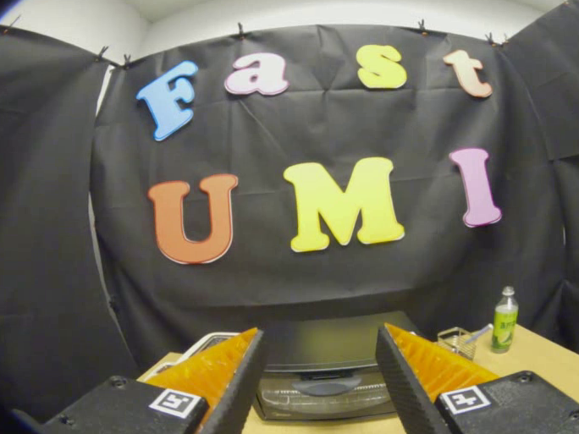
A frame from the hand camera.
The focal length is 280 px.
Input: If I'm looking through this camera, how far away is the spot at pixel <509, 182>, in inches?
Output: 30.7 inches
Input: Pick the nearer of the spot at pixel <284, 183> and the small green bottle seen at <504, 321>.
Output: the small green bottle seen at <504, 321>
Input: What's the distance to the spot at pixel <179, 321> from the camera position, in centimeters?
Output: 82.6 centimeters
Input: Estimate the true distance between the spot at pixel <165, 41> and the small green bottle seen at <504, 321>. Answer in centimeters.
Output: 181.6 centimeters
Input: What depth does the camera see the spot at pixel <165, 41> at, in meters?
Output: 1.020 meters
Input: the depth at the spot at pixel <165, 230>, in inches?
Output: 33.9 inches
